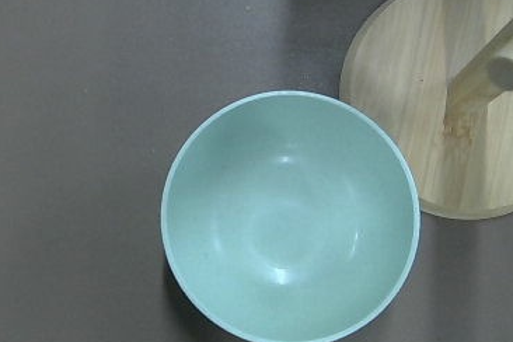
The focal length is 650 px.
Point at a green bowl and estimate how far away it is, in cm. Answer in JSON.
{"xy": [289, 215], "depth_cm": 38.3}
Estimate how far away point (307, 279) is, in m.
0.374
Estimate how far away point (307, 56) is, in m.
0.405
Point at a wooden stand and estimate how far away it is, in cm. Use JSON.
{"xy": [445, 65], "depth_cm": 39.1}
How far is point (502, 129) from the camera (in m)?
0.384
